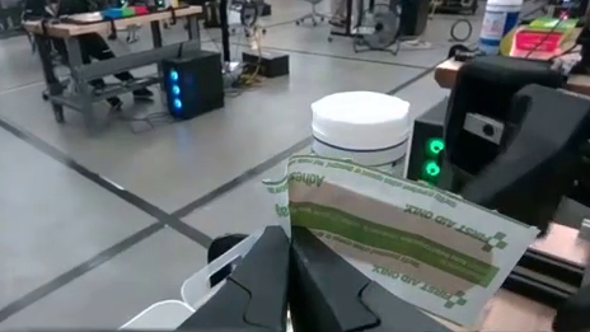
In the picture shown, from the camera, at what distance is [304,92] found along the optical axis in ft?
13.583

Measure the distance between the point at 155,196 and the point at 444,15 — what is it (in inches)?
225.63

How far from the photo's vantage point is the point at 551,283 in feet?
1.622

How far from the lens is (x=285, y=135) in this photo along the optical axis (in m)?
3.171

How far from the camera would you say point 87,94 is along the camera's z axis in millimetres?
3067

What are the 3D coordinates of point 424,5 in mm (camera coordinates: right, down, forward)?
(1685, -2112, 5688)

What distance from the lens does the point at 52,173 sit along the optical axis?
2.606m

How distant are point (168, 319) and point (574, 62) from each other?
159.2 cm

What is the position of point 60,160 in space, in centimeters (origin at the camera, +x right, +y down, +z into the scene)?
(-167.2, -3.8, 278.1)

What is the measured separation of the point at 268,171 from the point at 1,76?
391.7 cm

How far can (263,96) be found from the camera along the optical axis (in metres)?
4.025

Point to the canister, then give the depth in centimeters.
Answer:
(360, 127), 44.1 centimeters

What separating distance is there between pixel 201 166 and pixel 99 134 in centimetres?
111.1

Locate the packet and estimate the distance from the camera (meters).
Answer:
(398,239), 0.113 meters

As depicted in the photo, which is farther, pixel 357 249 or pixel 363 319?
pixel 357 249

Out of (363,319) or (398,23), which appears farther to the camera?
(398,23)

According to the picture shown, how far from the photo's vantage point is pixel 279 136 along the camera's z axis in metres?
3.146

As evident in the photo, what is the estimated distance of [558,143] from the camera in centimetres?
15.7
